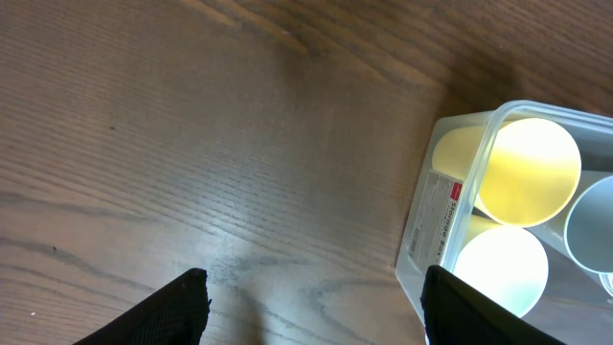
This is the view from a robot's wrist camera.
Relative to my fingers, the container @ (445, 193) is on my right.
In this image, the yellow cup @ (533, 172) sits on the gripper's right.
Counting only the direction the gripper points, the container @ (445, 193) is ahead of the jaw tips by 13.1 centimeters.
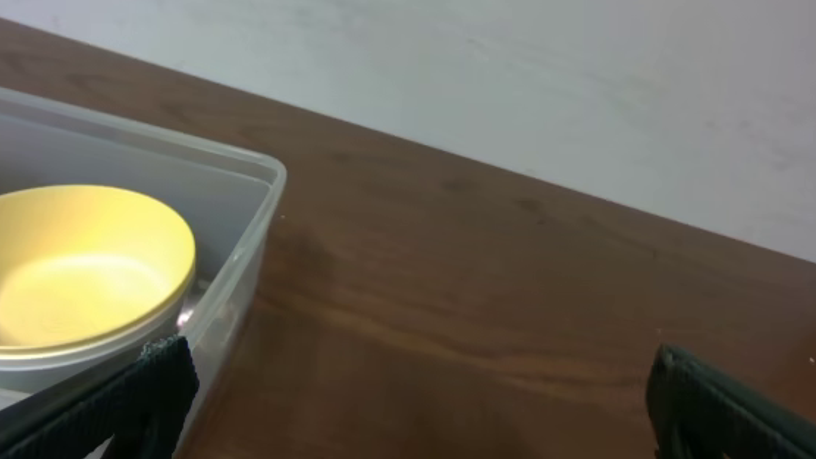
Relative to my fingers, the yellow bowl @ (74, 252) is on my left.
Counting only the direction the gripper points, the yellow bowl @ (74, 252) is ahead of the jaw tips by 16.5 centimeters.
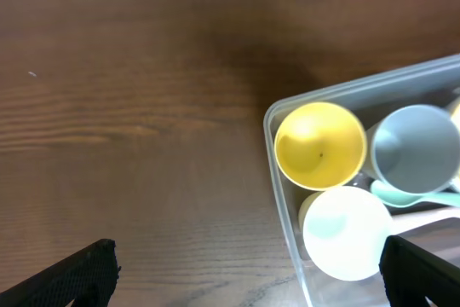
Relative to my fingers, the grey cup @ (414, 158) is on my right.
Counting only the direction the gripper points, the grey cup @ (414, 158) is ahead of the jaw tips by 16.5 centimeters.
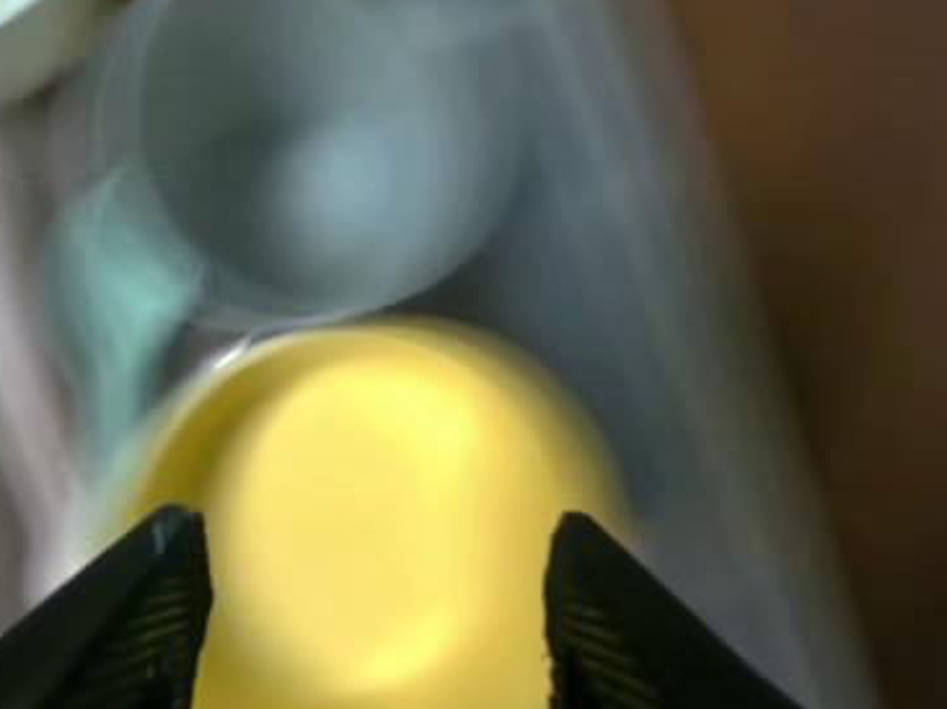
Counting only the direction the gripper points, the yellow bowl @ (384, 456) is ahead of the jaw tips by 11.2 centimeters.
